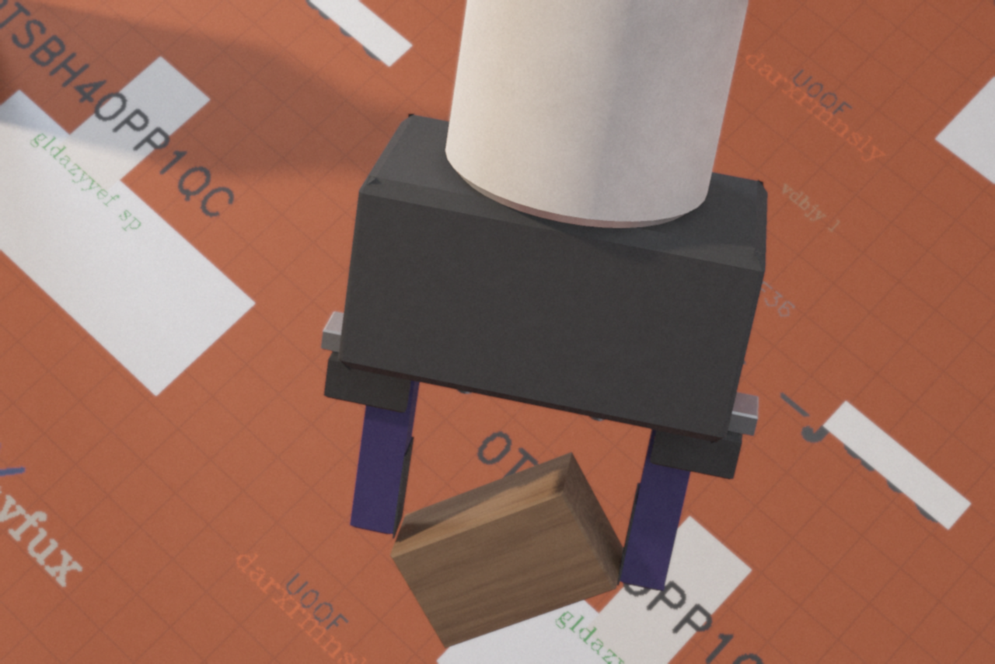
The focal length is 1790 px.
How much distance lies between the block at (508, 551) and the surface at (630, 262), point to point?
0.099 metres
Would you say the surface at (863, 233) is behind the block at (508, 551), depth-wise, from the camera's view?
Yes
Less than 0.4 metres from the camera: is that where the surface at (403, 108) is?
No
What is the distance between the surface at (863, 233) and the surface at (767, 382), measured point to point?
0.080 metres
